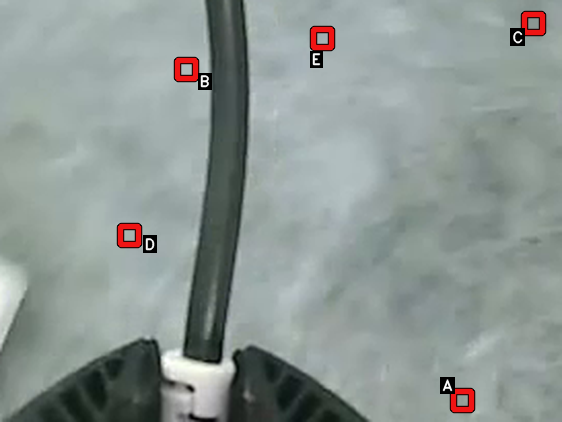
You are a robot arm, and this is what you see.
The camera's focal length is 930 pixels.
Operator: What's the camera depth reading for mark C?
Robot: 0.236 m from the camera.
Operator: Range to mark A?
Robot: About 0.240 m.
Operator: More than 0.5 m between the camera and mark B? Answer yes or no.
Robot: No.
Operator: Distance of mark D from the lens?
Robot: About 0.233 m from the camera.
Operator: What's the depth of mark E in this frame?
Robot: The depth is 0.234 m.
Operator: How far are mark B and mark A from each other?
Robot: roughly 0.110 m
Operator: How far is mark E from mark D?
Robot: Somewhere around 0.070 m.
